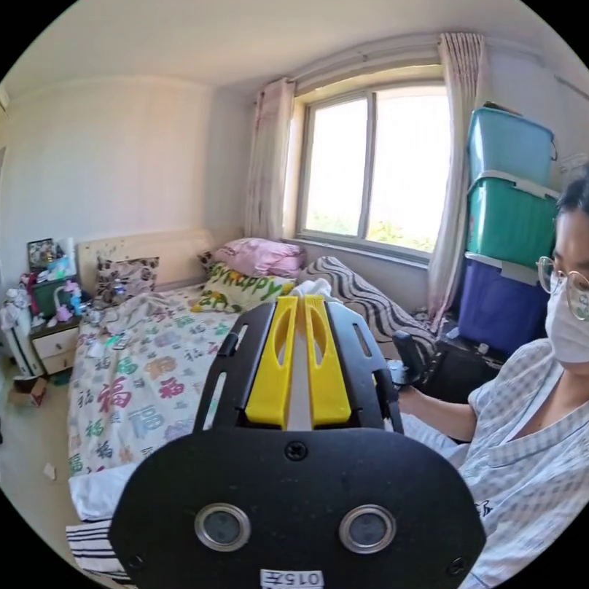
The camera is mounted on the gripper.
**Question:** The spot at pixel (x=248, y=263) vs the spot at pixel (x=213, y=194): is the first one nearer the camera? Reply YES or NO.
**Answer:** YES

**Question:** How far back from the lens is the spot at pixel (x=379, y=260)? Measure in m. A rough figure will do.
**Answer:** About 1.6 meters from the camera.

**Question:** Please report the distance between the lens and the spot at pixel (x=143, y=357). Measure in m. A rough figure will do.
**Answer:** The spot at pixel (x=143, y=357) sits about 1.0 meters away.

**Question:** Let me know the depth of the spot at pixel (x=242, y=135). Measure in m. A rough figure will do.
**Answer:** Maybe 2.1 meters.

